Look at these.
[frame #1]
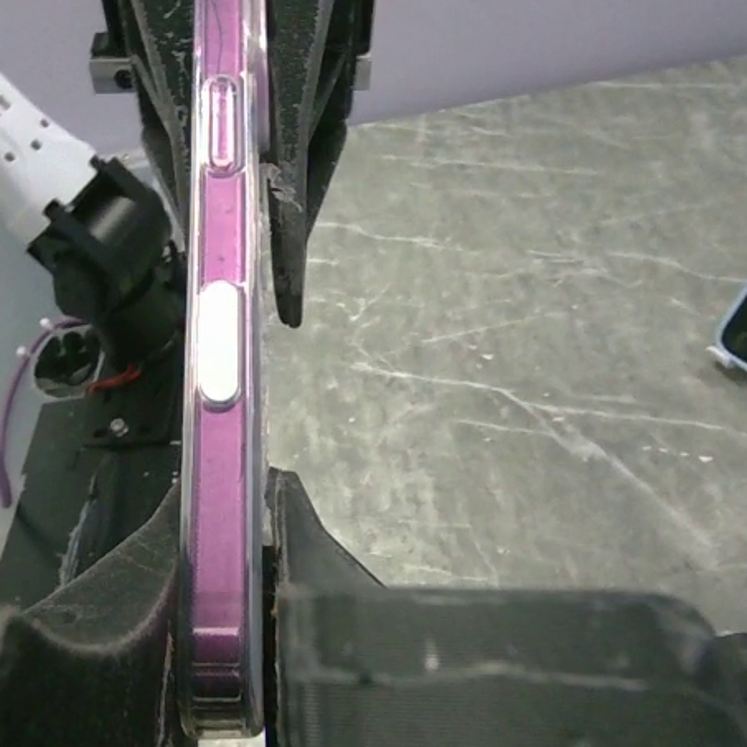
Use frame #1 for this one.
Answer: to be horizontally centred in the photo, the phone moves right.
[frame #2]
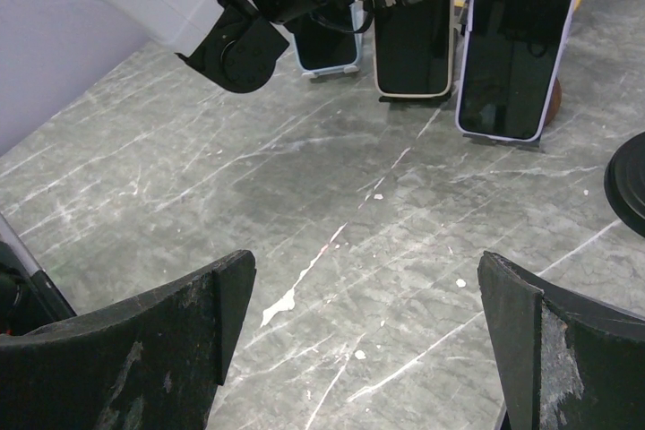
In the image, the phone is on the right.
